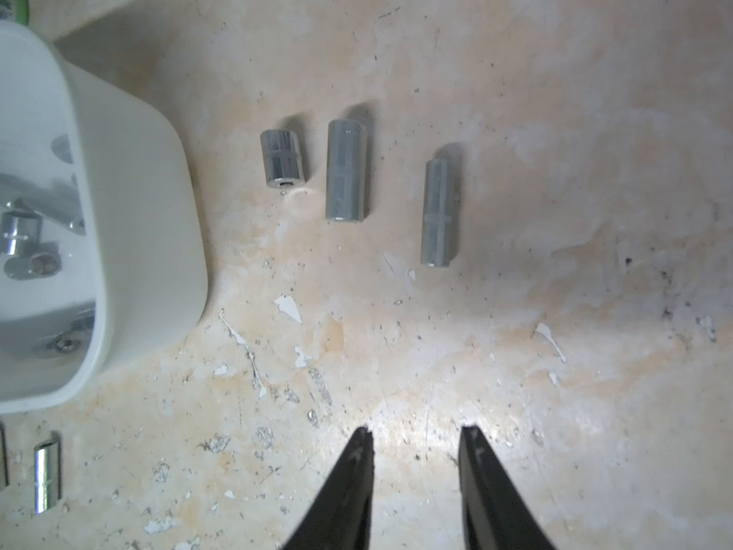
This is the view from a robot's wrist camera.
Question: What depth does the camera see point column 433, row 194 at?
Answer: Approx. 14.4 centimeters.

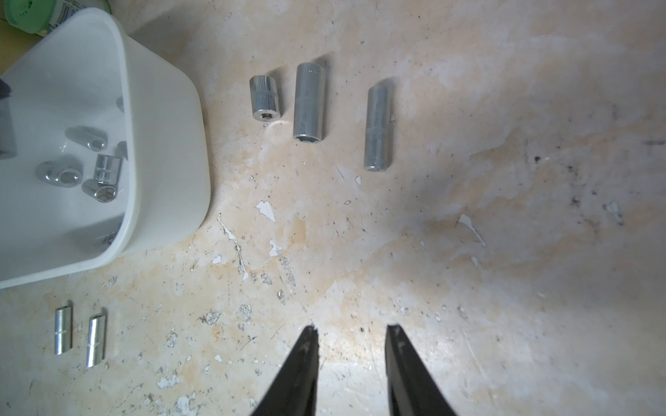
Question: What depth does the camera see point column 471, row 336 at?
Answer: Approx. 13.5 centimeters.

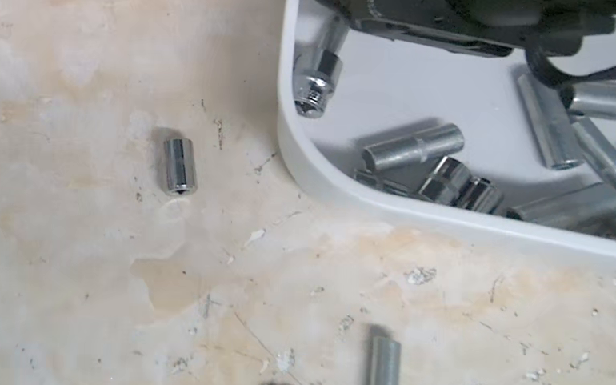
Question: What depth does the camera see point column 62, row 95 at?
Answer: Approx. 27.7 centimeters.

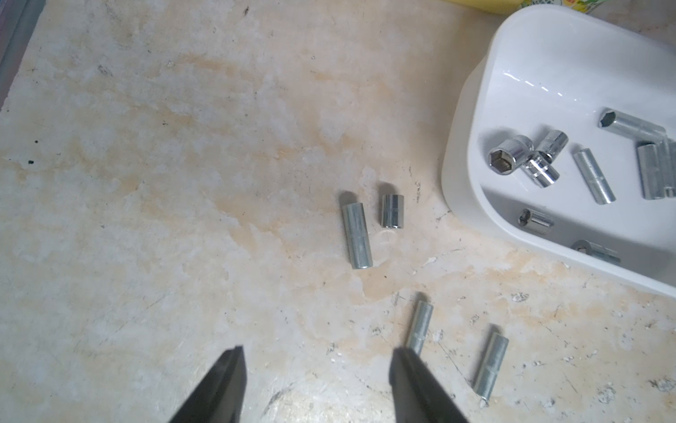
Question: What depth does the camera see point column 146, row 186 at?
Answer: Approx. 23.3 centimeters.

